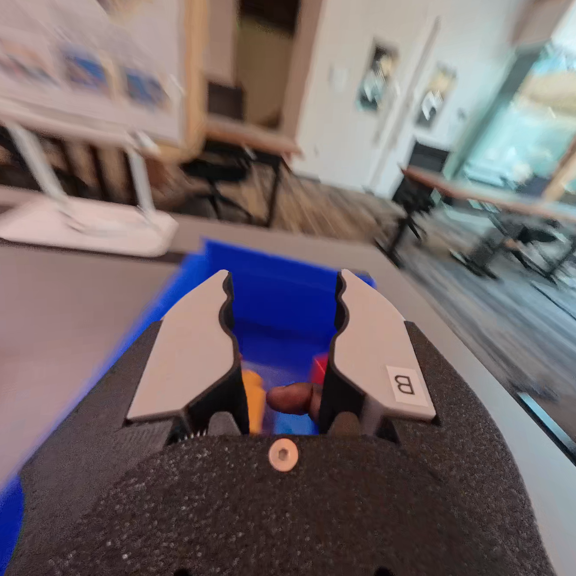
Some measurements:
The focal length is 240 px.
**Compare the depth of the orange block at 254,396 and point 243,334; which is closer to the camera?
1) point 243,334 2) the orange block at 254,396**
2)

**From where this photo was taken, how far away is point 196,480?
1) 9 centimeters 2) 5 centimeters 3) 13 centimeters 4) 7 centimeters**
2)

**Is the gap between the camera and point 521,278 smaller than 200 centimeters?
1) No 2) Yes**
1)

**hey which is further back, point 249,161 or point 312,14
1) point 249,161 2) point 312,14**
2)

**If I'm looking through this camera, how far away is point 464,372?
1) 35 centimeters 2) 52 centimeters**
1)

